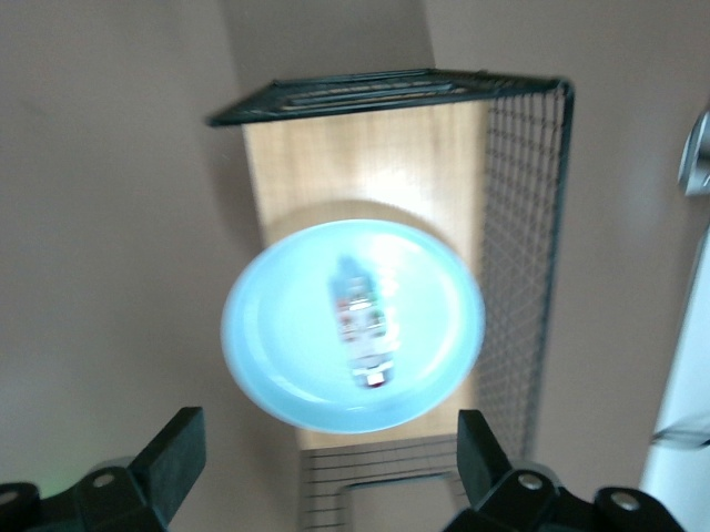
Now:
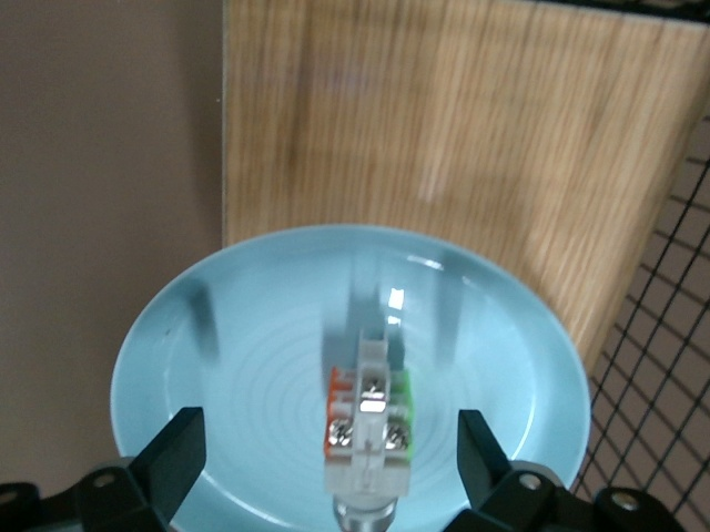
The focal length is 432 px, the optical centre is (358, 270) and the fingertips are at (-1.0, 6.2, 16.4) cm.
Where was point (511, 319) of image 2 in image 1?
[425, 252]
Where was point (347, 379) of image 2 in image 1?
[346, 301]
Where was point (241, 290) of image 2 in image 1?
[280, 269]
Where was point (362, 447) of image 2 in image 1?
[360, 329]
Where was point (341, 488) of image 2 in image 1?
[354, 355]
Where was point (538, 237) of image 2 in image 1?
[427, 206]
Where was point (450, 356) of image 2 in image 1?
[399, 279]
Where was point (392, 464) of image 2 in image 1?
[379, 335]
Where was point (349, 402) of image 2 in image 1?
[348, 310]
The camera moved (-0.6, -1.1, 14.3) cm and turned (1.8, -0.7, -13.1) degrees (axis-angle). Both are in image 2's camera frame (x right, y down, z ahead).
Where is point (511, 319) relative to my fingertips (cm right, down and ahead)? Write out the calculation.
Same point in image 1: (425, 252)
Lens distortion: small
With the camera's turn undone = (425, 252) rotated by (-1.8, 0.7, 13.1) degrees = (431, 282)
Disparity in x = 431 - 511 = -80 px
Pixels from centre = 431 - 358 = 73 px
Depth = (focal length * move right - pixels from centre * move ahead) / disparity = (432 * (-0.6) - 73 * 14.3) / (-80) = (-259.2 - 1043.9) / (-80) = -1303.1 / (-80) = 16.3 cm
Right of the camera = (x - centre x) * depth / focal length = (511 - 358) * 16.3 / 432 = 5.8 cm
Down from the camera = (y - centre y) * depth / focal length = (319 - 270) * 16.3 / 432 = 1.8 cm
Offset = (right, down, depth) - fingertips = (5.8, 1.8, 16.3) - (-1.0, 6.2, 16.4) = (6.8, -4.4, -0.1) cm
Between the fingers? no
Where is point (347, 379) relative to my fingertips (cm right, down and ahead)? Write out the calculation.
Same point in image 1: (346, 301)
Lens distortion: small
With the camera's turn undone = (346, 301) rotated by (-1.8, 0.7, 13.1) degrees = (343, 312)
Disparity in y = 312 - 379 = -67 px
Pixels from centre = 312 - 270 = 42 px
Depth = (focal length * move down - pixels from centre * move ahead) / disparity = (432 * (-1.1) - 42 * 14.3) / (-67) = (-475.2 - 600.6) / (-67) = -1075.8 / (-67) = 16.1 cm
Right of the camera = (x - centre x) * depth / focal length = (347 - 358) * 16.1 / 432 = -0.4 cm
Down from the camera = (y - centre y) * depth / focal length = (379 - 270) * 16.1 / 432 = 4.1 cm
Offset = (right, down, depth) - fingertips = (-0.4, 4.1, 16.1) - (-1.0, 6.2, 16.4) = (0.6, -2.1, -0.3) cm
Between the fingers? no
